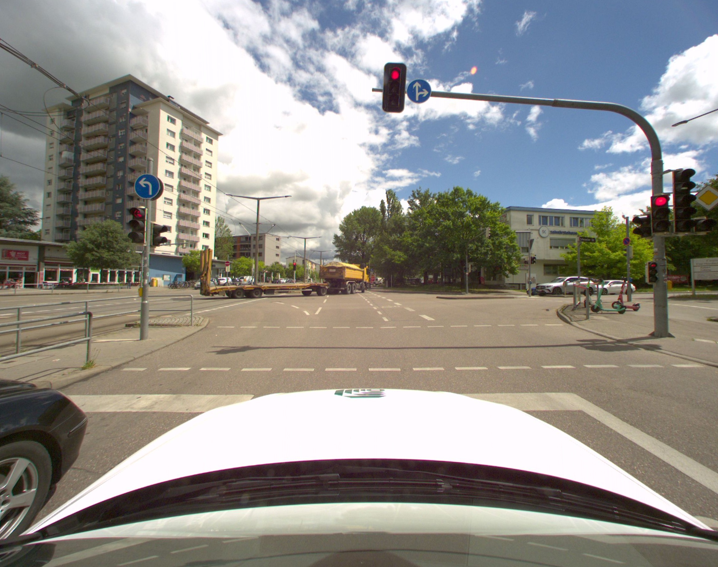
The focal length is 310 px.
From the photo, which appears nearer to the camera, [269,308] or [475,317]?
[475,317]

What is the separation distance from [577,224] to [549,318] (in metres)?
41.9

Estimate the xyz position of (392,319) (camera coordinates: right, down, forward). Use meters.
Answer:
(1.16, 1.22, 10.69)

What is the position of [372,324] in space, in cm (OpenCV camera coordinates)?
(41, 125, 957)

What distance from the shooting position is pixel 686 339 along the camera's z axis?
6589 mm

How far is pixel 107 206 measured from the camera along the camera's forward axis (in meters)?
61.7

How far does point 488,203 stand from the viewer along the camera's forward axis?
108ft

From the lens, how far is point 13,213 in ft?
171

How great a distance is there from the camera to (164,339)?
283 inches

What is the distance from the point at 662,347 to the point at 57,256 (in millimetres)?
61089

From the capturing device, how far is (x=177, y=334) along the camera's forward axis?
780 centimetres

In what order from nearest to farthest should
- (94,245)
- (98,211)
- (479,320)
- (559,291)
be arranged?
(479,320) → (559,291) → (94,245) → (98,211)

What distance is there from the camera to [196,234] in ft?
221

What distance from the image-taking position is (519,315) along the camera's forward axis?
1109 cm

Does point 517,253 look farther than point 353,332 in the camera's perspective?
Yes

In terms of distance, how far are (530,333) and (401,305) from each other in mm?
8348

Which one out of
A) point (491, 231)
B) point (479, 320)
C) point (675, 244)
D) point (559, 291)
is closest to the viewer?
point (479, 320)

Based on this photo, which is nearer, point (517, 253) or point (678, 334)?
point (678, 334)

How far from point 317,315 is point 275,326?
2.63 meters

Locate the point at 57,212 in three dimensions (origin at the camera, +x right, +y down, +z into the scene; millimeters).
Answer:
(-65146, -15184, 65238)

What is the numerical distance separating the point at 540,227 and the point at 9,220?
87.3 m

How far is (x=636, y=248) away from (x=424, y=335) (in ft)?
132

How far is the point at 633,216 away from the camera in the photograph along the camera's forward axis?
7.35 meters
